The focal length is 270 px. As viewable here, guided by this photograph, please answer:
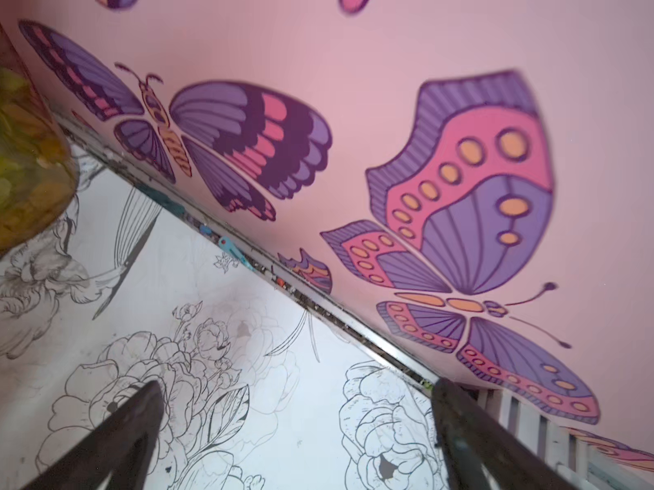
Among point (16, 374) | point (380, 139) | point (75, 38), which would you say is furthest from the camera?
point (75, 38)

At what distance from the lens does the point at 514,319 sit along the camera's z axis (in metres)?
0.199

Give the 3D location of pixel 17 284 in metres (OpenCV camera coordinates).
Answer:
(-0.249, 0.030, 0.195)

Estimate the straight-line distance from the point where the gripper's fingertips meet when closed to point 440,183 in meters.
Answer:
0.117

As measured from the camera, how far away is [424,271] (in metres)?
0.206

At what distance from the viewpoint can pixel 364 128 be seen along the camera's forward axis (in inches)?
5.75

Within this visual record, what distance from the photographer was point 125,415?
0.072m

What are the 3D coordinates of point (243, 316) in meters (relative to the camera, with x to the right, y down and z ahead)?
(-0.076, 0.060, 0.242)

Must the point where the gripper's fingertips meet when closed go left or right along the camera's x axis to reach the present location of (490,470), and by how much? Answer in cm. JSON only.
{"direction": "right", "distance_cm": 5.1}

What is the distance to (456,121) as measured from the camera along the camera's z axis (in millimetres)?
124

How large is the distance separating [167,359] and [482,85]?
0.839 feet

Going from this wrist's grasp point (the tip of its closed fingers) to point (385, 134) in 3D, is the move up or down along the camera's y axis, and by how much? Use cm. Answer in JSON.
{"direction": "up", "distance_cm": 10.1}

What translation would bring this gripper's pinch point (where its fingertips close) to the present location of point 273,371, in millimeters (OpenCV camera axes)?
(-37, 51, 136)

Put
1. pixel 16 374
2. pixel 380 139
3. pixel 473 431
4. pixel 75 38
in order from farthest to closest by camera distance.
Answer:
pixel 75 38 > pixel 16 374 > pixel 380 139 > pixel 473 431

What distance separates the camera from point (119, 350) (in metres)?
0.202

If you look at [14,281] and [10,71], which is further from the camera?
[14,281]

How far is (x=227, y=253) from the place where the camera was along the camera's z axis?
26.3 centimetres

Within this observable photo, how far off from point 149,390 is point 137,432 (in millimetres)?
11

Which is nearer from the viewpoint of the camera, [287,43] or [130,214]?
[287,43]

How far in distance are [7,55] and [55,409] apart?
0.756ft

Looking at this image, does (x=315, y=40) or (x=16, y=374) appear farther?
(x=16, y=374)

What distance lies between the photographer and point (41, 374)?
0.181m

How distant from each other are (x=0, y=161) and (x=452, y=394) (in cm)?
29.3

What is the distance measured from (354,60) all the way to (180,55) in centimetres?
12.0

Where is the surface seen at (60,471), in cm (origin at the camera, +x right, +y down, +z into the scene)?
(-5.9, 4.7, 5.5)

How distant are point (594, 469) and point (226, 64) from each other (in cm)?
43.2

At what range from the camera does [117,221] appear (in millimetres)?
239
